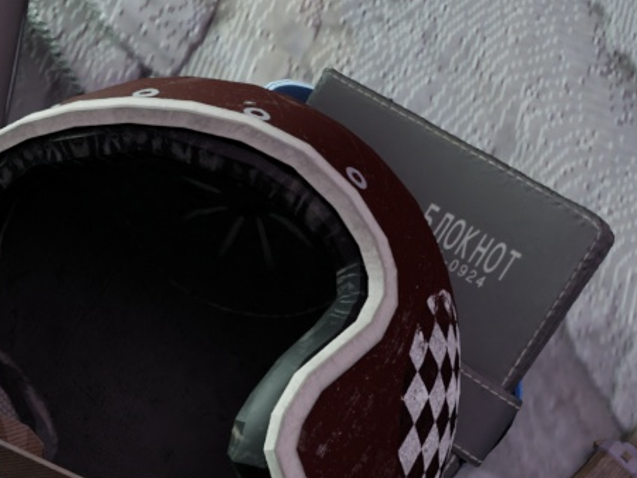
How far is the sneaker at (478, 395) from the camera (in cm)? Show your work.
Opposite edges: (283, 78), (481, 464)
Actual span across the line of sight ≈ 22.7 cm
Span in the image = √((481 - 283)² + (464 - 78)²) = 434 px
Focal length ≈ 1300 px
Distance = focal length × actual span / span in the image = 1300 × 22.7 / 434 = 68.0 cm
